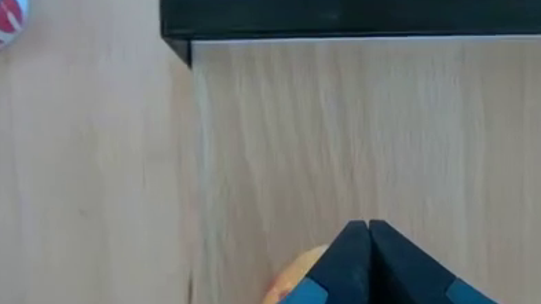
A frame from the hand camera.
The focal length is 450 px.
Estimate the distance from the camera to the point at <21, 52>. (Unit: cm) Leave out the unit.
29.3
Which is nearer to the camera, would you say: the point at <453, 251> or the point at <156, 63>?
point at <453, 251>
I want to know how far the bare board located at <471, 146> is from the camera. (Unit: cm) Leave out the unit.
14.7
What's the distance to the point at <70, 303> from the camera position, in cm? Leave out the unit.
29.1
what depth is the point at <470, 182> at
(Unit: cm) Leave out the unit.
14.7
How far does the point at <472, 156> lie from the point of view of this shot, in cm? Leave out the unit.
14.7
